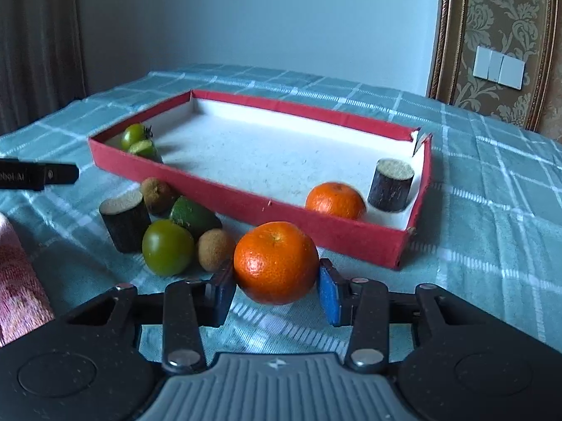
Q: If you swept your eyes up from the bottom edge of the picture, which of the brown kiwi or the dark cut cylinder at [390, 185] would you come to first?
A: the brown kiwi
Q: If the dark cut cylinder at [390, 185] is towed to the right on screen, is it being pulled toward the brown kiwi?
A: no
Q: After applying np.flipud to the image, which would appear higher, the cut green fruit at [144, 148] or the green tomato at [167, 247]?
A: the green tomato
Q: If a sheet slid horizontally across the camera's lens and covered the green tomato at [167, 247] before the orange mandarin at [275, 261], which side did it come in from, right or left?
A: left
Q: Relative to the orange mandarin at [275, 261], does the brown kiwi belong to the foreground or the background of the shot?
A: the background
